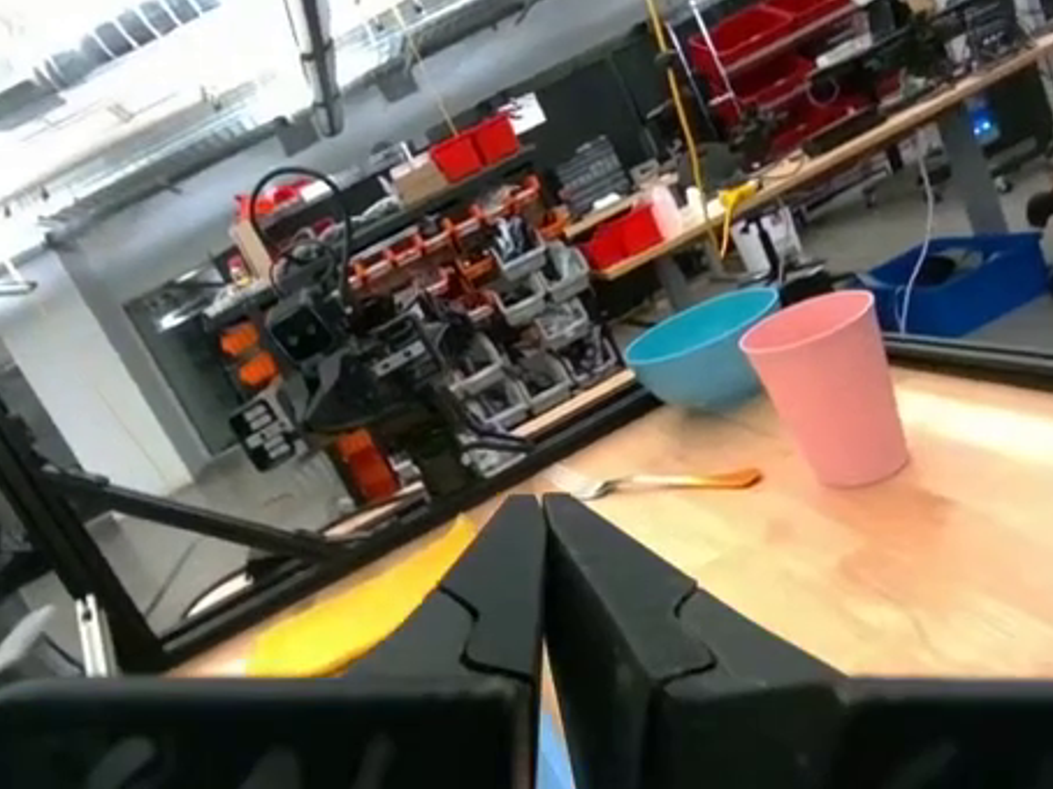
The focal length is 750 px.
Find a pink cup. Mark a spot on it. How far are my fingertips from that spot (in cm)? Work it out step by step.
Where the fingertips would meet: pixel (535, 522), depth ≈ 10.9 cm
Pink cup: pixel (817, 356), depth ≈ 43.9 cm
Forward = object depth - fingertip depth = 43.9 - 10.9 = 33.0 cm
Right of the fingertips ≈ 19.9 cm
Down from the fingertips ≈ -4.1 cm
Total distance = √(forward² + right² + down²) = √(33.0² + 19.9² + (-4.1)²) = 38.8 cm
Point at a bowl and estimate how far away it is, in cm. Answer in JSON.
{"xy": [687, 363], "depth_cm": 65.5}
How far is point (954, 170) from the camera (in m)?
2.743
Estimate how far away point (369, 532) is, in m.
0.775
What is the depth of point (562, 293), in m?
2.306
